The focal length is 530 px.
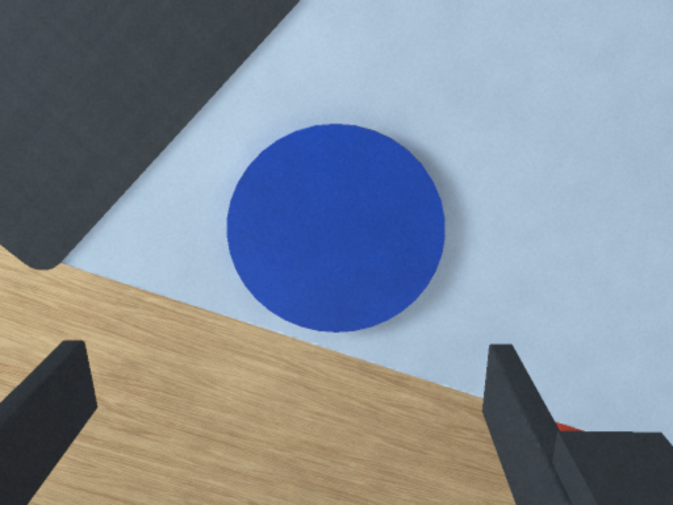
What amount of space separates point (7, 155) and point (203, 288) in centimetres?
9.3

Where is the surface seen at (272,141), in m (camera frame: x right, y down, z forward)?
(-0.025, -0.043, 0.207)

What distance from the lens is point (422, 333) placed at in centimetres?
23.6

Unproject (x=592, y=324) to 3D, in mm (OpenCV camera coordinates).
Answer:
(113, 32, 234)

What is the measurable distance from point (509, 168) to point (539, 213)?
23 mm

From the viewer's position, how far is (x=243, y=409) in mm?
1079

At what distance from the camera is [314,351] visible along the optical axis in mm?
1029

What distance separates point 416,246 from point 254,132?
7.9 cm

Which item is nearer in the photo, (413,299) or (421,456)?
(413,299)

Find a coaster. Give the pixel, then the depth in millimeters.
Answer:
(335, 228), 215 millimeters

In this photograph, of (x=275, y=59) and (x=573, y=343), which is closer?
(x=275, y=59)

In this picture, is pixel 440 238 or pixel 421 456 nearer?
pixel 440 238

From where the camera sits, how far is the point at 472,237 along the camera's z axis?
220mm

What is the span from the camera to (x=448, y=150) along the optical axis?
20.7cm

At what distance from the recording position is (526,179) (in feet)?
0.692

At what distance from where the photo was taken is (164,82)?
0.199 m

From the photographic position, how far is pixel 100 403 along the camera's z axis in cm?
107.8

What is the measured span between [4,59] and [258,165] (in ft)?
0.330
